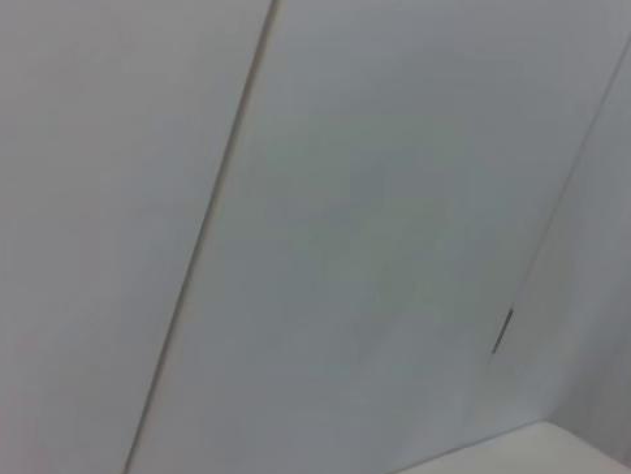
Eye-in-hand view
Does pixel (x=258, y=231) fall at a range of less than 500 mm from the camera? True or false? true
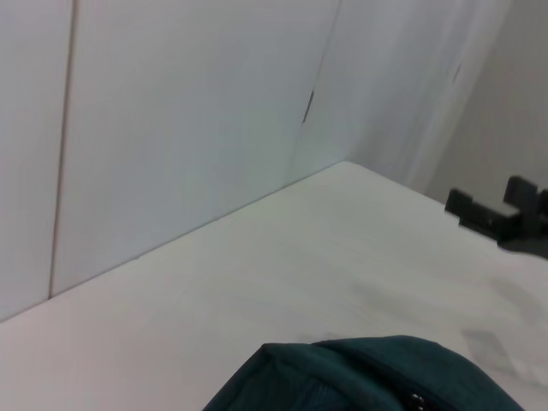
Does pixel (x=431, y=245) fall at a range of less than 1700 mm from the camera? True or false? true
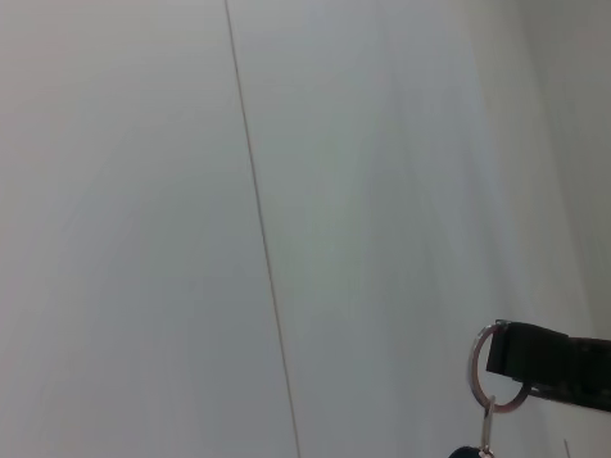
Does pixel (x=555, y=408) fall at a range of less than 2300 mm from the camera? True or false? true
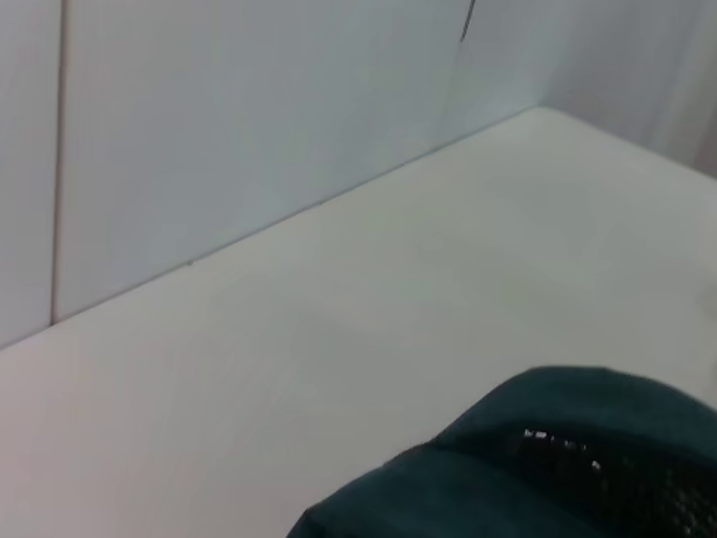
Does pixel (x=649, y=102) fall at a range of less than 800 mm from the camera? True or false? false
